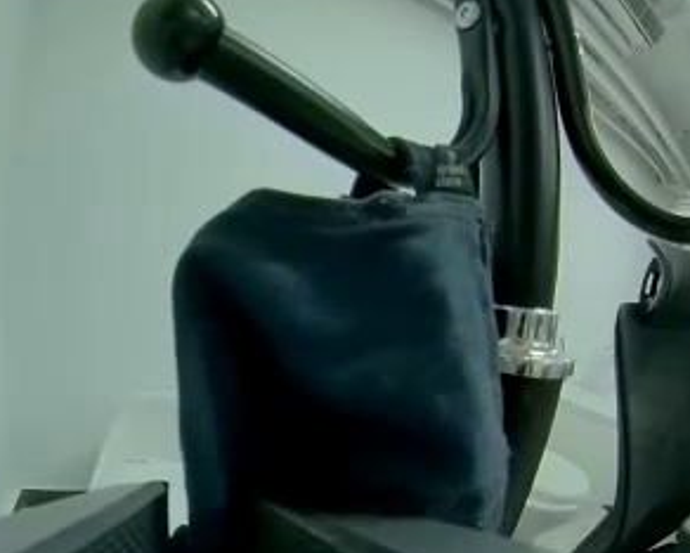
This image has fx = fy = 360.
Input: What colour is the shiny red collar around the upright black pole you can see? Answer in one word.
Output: Silver
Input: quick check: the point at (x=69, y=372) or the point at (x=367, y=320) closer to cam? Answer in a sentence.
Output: Between the point at (x=69, y=372) and the point at (x=367, y=320), the one closer to the camera is the point at (x=367, y=320).
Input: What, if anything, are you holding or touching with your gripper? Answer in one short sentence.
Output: A dark blue fabric item is right at my gripper's jaws, but I can't tell whether they are gripping it.
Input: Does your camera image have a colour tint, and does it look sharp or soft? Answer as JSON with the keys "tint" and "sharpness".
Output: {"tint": "greenish", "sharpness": "soft"}
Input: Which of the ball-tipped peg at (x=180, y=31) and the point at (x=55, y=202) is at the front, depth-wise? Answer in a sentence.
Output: From the camera's viewpoint, the closer of the ball-tipped peg at (x=180, y=31) and the point at (x=55, y=202) is the ball-tipped peg at (x=180, y=31).
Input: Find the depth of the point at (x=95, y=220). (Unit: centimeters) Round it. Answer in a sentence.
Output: Along the camera's viewing axis, the point at (x=95, y=220) is 105 cm out.
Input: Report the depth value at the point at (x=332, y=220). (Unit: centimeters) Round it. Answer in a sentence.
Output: From the viewpoint of this photo, the point at (x=332, y=220) is 10 cm away.
